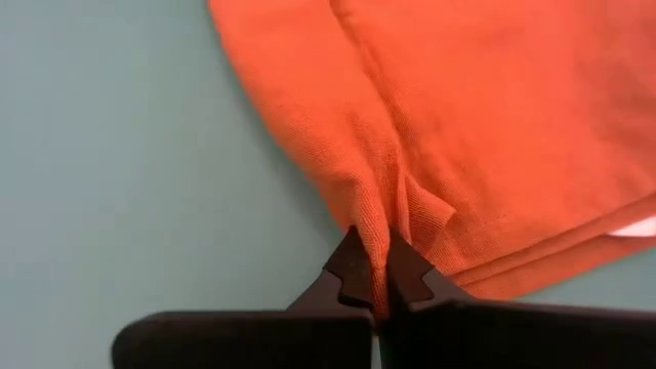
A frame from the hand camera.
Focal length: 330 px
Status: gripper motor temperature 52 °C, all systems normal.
What's the distance to the towel at column 371, row 209 from the camera position? Tell me briefly. -> About 10.3cm from the camera.
how far away is the spot at pixel column 586, row 86 from the camera in this shot
Tell me briefly. -> About 13.6cm from the camera.
What depth would a depth sensor at the camera report for the spot at pixel column 392, row 208? Tell me briefly. -> Around 11.4cm.
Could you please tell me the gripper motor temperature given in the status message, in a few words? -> 52 °C
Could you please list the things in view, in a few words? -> Orange cloth, dark gripper, grey-green surface
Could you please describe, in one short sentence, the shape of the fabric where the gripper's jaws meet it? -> It is bunched into a narrow, pinched fold.
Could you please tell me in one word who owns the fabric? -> Unknown
